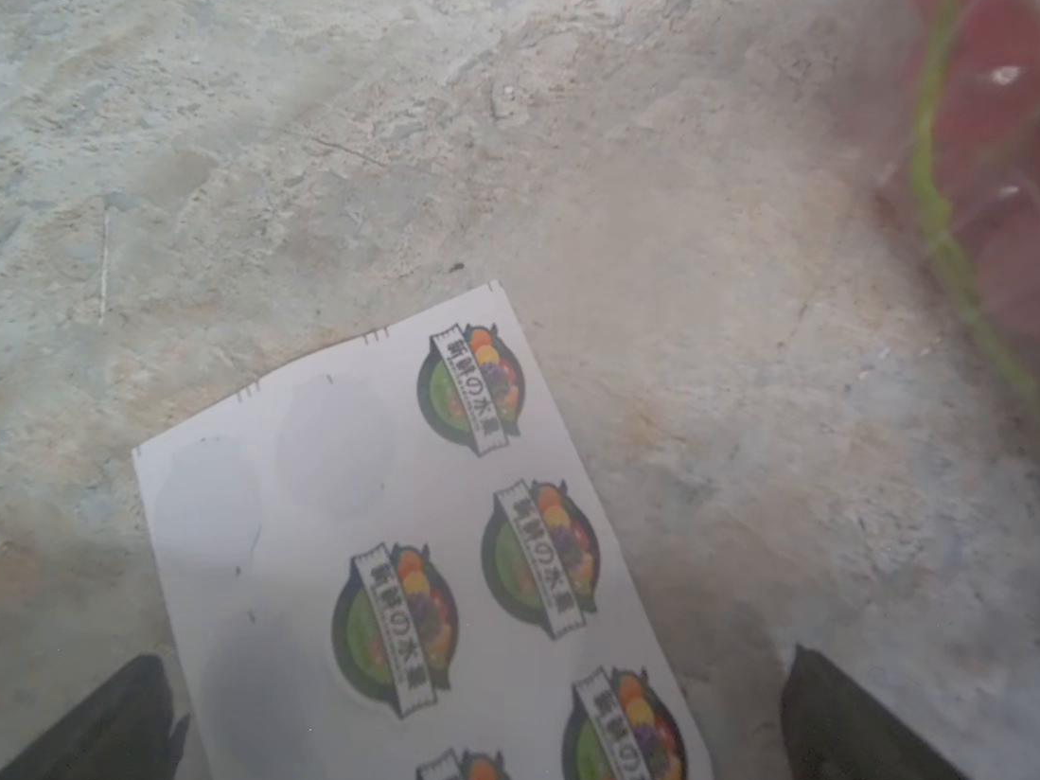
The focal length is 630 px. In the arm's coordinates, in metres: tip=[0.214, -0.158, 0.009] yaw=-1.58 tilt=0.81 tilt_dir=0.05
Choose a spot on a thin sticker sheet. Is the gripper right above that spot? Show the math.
Thin sticker sheet: at (382, 505)
Spot straight below the gripper: (480, 668)
Offset right in the image ≈ -0.016 m
Offset up in the image ≈ 0.023 m
Image right, in the arm's axes = (cos(yaw), sin(yaw)) = (cos(-1.58), sin(-1.58)) = (-0.009, -1.000)
Image up, in the arm's axes = (-sin(yaw), cos(yaw)) = (1.000, -0.009)
Move = offset right × image right + offset up × image up = -0.016 × (-0.009, -1.000) + 0.023 × (1.000, -0.009) = (0.023, 0.016) m
Goal = tip + move = (0.214, -0.158) + (0.023, 0.016) = (0.237, -0.142) m
Distance to move = √(0.023² + 0.016²) = 0.028 m
Lined up (within 0.02 m)? 0.028 ≥ 0.02, so no
